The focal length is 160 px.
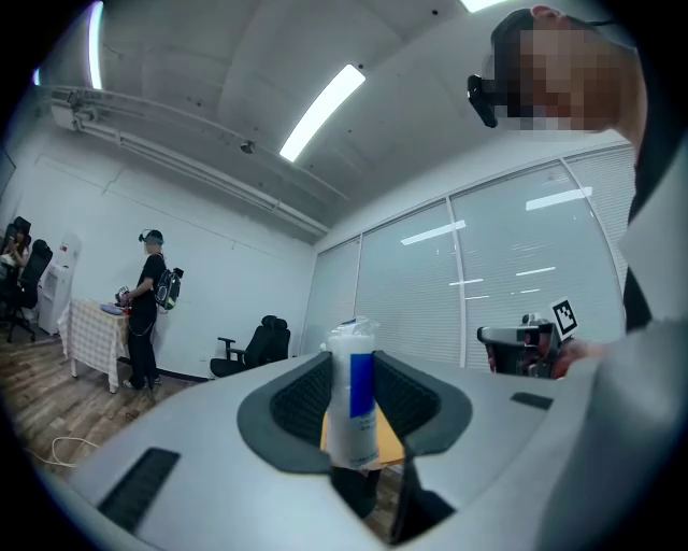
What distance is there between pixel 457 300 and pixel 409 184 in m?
1.423

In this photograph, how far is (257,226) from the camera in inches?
96.42

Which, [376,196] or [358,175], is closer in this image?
[376,196]

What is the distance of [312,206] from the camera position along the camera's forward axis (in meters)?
3.014

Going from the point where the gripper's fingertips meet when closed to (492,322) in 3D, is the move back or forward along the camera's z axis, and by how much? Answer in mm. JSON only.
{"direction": "forward", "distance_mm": 694}

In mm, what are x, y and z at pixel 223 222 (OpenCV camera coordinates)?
(-1888, -799, 2083)

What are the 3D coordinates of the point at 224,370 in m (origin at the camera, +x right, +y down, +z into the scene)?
(-1.321, 1.047, 1.362)

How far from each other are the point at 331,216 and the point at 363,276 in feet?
5.202

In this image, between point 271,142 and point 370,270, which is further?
point 271,142

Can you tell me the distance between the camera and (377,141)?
1.968 metres

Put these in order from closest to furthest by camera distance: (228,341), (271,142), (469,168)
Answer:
(469,168) → (228,341) → (271,142)

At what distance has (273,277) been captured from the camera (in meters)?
2.504

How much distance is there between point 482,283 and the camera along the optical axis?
36.28 inches

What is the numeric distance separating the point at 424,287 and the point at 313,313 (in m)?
1.632

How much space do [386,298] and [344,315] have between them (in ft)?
1.910

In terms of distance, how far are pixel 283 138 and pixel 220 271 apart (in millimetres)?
2234

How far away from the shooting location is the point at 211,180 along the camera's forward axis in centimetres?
165.2

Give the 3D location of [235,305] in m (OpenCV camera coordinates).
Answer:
(-1.583, 0.444, 2.055)

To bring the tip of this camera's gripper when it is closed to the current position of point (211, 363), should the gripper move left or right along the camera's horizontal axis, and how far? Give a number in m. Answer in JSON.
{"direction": "left", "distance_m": 1.610}

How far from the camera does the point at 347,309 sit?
183.5 cm

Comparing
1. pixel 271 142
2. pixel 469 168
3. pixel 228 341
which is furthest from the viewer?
pixel 271 142

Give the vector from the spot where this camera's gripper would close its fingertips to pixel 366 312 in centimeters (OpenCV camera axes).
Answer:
(19.6, 34.0, 151.9)

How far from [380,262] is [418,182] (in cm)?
102.7

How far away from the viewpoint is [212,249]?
1940 millimetres

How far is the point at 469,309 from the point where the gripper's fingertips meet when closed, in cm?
119.1

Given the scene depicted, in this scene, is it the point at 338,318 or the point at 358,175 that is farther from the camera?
the point at 358,175

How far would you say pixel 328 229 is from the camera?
2735mm
